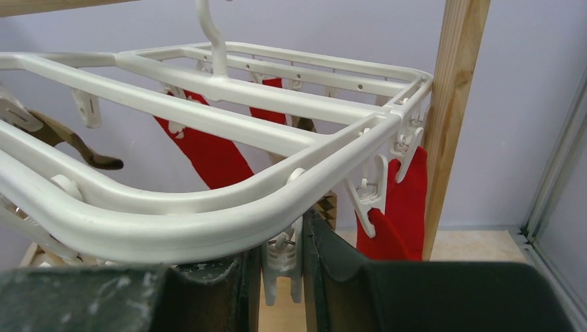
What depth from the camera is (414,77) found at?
0.282 metres

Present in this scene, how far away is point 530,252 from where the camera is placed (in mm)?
653

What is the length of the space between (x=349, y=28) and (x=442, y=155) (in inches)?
12.77

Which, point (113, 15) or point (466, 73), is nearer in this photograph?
point (466, 73)

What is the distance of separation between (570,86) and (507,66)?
123mm

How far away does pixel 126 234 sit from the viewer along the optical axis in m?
0.078

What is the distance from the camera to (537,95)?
0.553m

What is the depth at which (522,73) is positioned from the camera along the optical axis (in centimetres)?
53.6

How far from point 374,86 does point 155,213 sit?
25.3cm

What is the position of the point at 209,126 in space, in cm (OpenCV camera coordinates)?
(-5.2, -2.5, 18.4)

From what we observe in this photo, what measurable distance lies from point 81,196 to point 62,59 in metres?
0.250

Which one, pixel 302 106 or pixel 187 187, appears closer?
pixel 302 106

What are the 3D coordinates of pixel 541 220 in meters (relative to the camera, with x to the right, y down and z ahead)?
(0.561, 0.120, 0.669)

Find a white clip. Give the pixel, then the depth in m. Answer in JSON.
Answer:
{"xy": [282, 266], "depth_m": 0.121}

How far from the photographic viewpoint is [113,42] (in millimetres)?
569

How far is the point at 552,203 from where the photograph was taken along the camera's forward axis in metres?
0.639

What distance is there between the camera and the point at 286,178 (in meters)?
0.115
